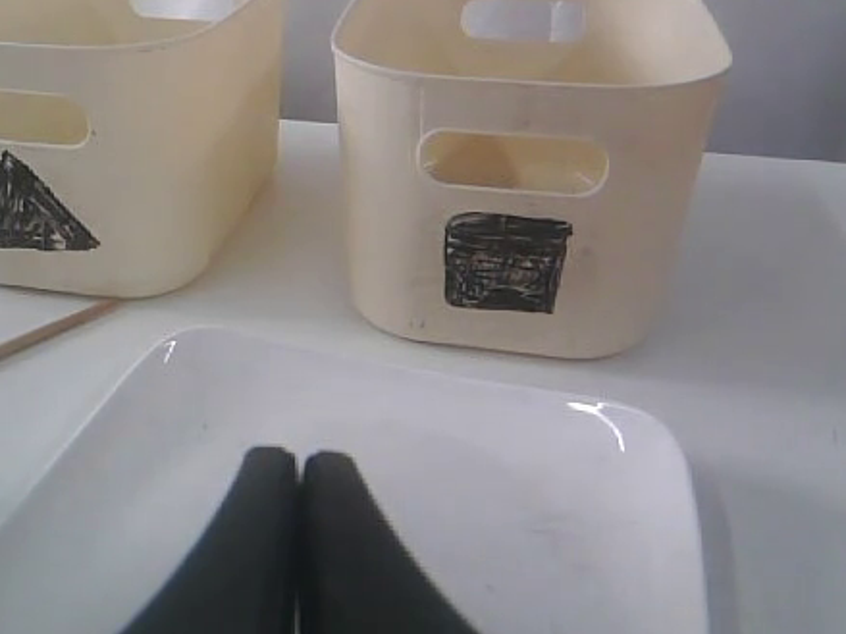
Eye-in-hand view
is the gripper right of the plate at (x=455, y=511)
nope
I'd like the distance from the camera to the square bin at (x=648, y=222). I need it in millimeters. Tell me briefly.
Looks like 399mm.
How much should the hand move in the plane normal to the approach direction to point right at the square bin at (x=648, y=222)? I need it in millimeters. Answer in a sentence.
Shift 150mm right and 52mm down.
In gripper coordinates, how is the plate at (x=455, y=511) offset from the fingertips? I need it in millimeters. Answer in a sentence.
Move 63mm right, 144mm down and 206mm forward.
